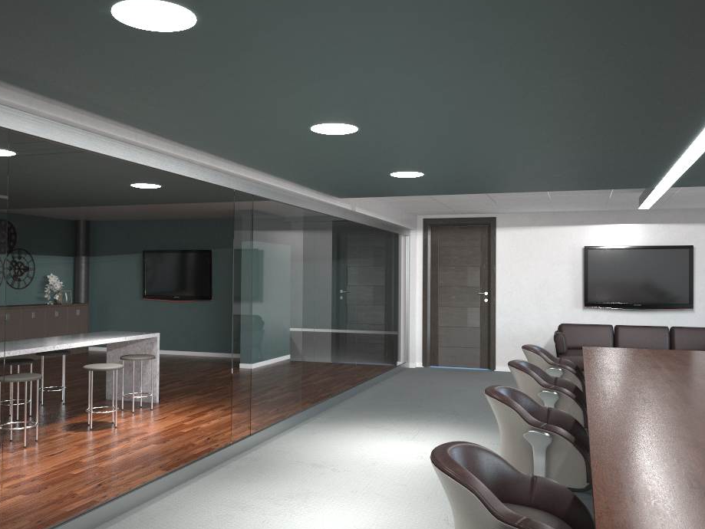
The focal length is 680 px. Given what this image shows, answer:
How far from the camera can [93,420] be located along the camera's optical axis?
5.92 meters

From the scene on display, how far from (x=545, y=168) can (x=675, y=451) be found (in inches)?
112

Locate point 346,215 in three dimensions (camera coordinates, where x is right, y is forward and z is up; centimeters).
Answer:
(-6, 707, 51)

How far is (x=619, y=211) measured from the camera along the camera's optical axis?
9.03 metres

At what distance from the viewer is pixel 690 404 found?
305 cm

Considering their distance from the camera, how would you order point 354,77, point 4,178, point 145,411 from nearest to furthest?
point 354,77 → point 4,178 → point 145,411

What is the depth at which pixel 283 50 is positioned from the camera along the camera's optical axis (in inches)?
91.7

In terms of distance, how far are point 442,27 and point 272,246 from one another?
137 inches

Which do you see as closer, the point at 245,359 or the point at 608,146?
the point at 608,146

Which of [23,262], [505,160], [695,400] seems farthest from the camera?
[23,262]

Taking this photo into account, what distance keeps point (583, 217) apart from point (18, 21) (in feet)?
26.9

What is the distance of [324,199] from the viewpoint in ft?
20.5

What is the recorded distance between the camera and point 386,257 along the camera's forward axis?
8622 mm

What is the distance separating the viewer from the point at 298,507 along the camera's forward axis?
3717 mm

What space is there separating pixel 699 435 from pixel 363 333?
5385 millimetres

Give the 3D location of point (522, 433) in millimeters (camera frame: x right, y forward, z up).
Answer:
(723, 2912, -722)

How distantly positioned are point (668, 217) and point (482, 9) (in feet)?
25.6

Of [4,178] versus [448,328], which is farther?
[448,328]

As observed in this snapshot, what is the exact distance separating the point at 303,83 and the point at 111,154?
132 centimetres

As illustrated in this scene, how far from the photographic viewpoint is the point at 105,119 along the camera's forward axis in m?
3.34

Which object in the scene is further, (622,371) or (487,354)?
(487,354)

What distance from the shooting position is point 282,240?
558cm

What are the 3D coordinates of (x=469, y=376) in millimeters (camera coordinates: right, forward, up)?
(1516, 8870, -1462)
